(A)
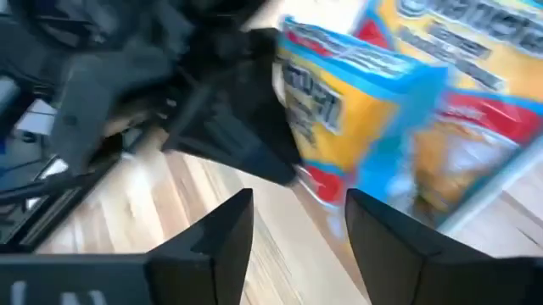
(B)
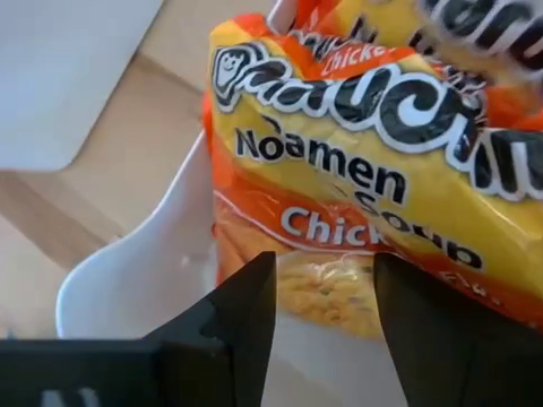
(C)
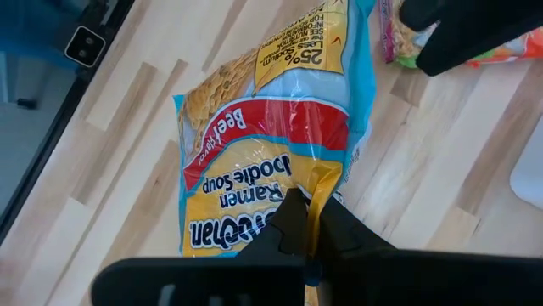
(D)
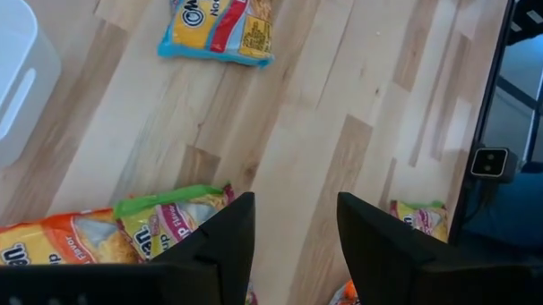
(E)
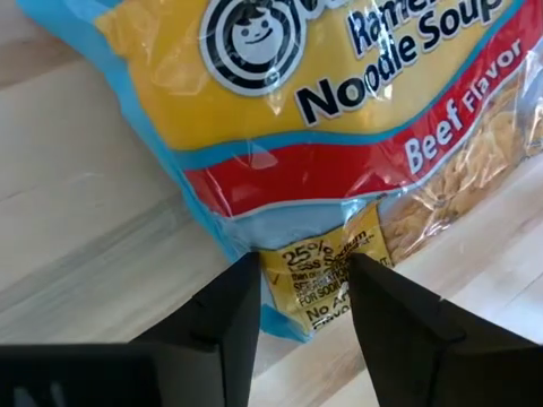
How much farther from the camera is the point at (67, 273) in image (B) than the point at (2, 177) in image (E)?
128mm
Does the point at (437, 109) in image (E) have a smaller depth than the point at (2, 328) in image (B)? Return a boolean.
True
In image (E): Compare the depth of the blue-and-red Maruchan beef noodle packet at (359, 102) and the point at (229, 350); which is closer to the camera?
The point at (229, 350)
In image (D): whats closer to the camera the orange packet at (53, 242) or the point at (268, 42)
The orange packet at (53, 242)
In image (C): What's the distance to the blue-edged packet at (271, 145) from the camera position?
118mm
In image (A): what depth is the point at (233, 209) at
84mm
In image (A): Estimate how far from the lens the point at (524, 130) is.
133mm
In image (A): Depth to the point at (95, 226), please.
426mm
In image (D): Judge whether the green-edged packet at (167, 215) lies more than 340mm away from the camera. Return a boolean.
False
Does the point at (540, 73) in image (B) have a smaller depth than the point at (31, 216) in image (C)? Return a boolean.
True
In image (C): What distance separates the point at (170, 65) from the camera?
366mm
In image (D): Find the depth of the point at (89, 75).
279mm
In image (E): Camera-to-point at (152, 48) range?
74mm
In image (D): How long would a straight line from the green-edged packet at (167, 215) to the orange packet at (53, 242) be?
92mm
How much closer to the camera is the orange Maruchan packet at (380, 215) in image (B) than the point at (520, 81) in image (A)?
54mm
